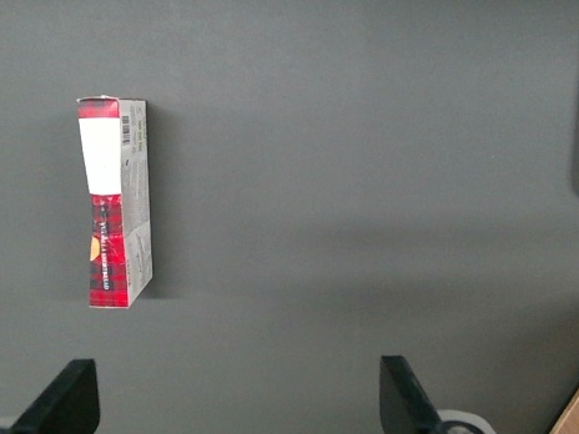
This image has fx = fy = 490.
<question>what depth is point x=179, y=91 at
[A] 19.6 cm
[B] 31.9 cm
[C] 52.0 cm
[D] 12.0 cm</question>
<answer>C</answer>
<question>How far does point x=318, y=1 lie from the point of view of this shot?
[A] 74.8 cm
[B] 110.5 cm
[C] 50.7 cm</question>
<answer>C</answer>
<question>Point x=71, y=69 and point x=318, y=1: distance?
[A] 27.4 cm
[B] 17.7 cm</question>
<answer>A</answer>
